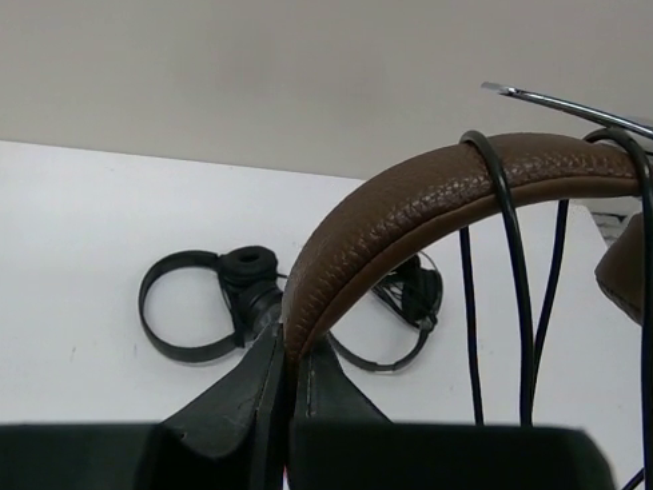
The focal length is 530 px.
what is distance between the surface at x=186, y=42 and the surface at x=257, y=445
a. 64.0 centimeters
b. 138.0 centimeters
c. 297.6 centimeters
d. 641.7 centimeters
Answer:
a.
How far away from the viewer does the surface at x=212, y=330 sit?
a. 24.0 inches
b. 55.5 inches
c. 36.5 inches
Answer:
a.
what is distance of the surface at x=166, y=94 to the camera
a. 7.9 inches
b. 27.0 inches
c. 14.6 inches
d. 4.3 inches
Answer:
b.
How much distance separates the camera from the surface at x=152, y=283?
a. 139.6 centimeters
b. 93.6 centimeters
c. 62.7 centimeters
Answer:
c.
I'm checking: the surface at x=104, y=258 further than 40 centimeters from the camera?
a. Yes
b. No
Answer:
a.
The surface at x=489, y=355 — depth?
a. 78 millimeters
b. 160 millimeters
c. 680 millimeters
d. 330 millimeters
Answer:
c.
